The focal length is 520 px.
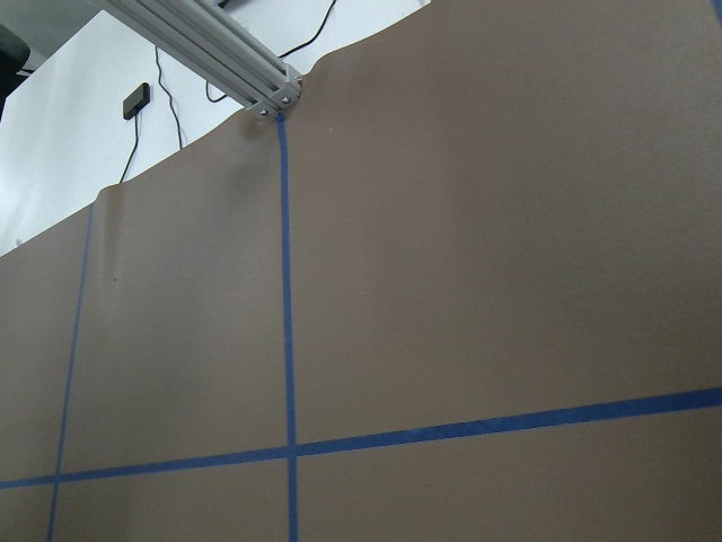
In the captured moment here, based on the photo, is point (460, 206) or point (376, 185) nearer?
point (460, 206)

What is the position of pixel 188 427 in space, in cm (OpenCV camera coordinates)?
(-18.2, 16.7, 55.0)

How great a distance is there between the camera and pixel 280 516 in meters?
0.453

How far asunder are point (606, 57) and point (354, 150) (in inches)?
9.12

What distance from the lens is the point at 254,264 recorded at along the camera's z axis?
0.556 metres

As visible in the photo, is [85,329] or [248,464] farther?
[85,329]

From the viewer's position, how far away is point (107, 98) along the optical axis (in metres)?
1.130

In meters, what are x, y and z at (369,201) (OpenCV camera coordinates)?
(0.008, -0.063, 0.488)

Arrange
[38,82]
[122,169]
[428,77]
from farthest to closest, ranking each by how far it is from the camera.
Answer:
[38,82] > [122,169] > [428,77]

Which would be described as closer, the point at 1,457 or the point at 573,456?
the point at 573,456

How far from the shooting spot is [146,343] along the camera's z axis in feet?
2.072

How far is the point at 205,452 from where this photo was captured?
52.6 centimetres

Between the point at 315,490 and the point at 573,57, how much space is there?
1.345 ft

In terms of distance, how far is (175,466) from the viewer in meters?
0.547

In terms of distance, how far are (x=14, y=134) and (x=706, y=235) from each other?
1.619 metres

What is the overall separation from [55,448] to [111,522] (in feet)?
0.550

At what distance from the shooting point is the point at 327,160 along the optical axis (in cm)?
53.3

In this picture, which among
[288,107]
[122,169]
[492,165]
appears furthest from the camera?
[122,169]

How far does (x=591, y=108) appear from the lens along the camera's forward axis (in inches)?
15.28

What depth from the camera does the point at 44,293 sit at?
32.27 inches

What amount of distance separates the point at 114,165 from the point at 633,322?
99.1cm

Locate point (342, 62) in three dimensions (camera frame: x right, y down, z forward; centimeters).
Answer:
(-2.0, -22.1, 55.7)

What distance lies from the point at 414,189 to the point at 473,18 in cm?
16.7
